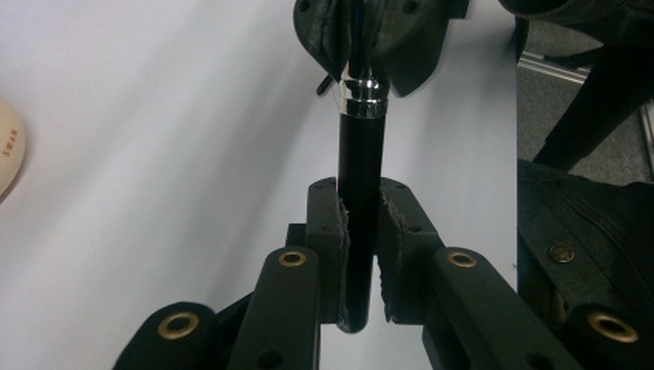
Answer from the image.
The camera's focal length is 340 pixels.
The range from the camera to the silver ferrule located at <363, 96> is 3.0 inches.
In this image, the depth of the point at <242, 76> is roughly 9.7 inches.
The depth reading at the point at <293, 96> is 9.5 inches.
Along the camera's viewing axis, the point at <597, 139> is 17.3 inches out.
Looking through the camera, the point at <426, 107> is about 9.8 inches away.
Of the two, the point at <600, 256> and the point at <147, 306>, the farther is the point at <600, 256>.
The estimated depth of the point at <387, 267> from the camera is 3.3 inches.
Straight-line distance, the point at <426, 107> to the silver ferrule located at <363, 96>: 7.4 inches.
